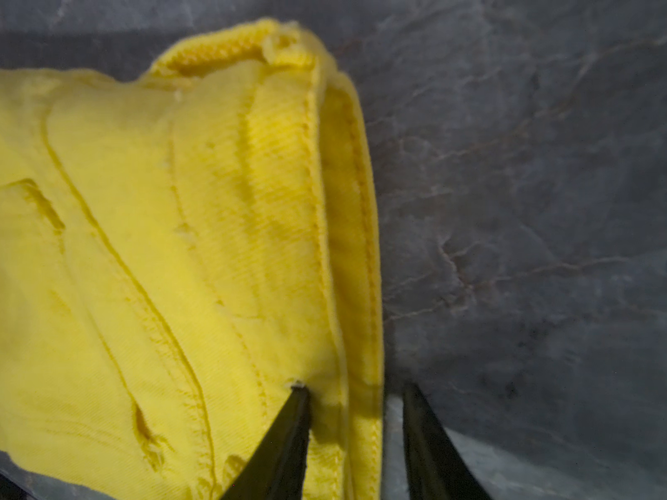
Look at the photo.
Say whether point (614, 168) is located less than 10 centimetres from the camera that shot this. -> yes
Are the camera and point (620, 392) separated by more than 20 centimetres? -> no
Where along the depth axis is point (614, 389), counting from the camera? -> 7.0 centimetres
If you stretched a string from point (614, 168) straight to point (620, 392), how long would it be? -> 5.5 centimetres
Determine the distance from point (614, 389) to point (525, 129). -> 6.8 centimetres
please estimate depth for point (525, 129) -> 6.2 centimetres
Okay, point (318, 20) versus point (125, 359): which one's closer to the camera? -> point (318, 20)
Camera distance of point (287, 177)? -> 6.3 centimetres
